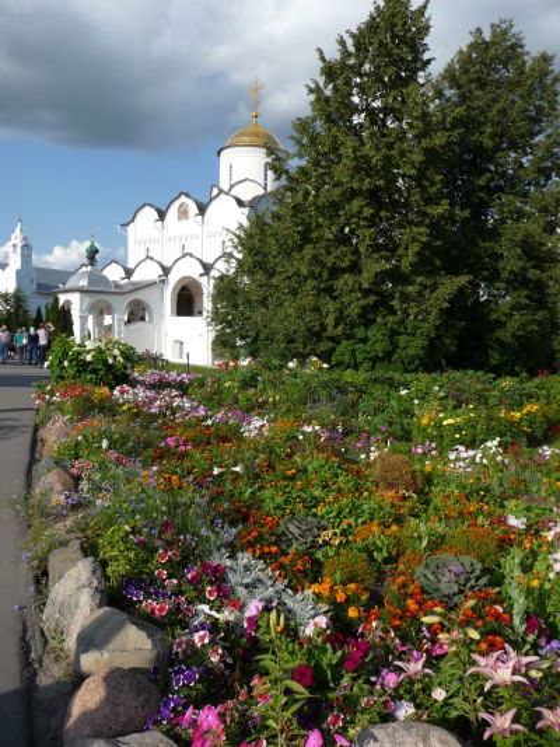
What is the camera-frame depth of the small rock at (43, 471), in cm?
620.7
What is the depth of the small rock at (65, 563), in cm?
402.7
